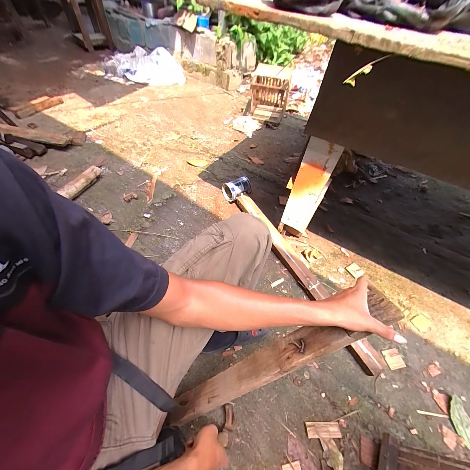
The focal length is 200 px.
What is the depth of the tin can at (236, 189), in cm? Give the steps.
Endpoints: (223, 195), (250, 184)
Real span ≈ 16.7 cm
Apparent span = sqrt((250 - 223)^2 + (195 - 184)^2) = 29 px
Distance = focal length * real span / apparent span = 200 * 16.7 / 29 = 115.2 cm
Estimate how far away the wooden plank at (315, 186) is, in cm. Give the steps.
Endpoints: (328, 141), (292, 235)
Real span ≈ 37.5 cm
Apparent span = sqrt((328 - 292)^2 + (235 - 141)^2) = 101 px
Distance = focal length * real span / apparent span = 200 * 37.5 / 101 = 74.3 cm
